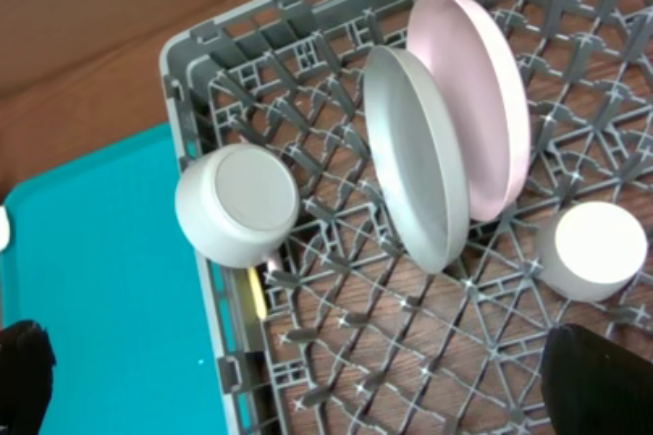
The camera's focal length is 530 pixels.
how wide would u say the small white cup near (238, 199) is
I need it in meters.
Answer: 0.112 m.
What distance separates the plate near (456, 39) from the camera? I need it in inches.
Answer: 16.5 in.
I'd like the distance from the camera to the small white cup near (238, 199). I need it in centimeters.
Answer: 46.2 cm.
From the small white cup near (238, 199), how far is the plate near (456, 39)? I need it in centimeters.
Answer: 22.6 cm.
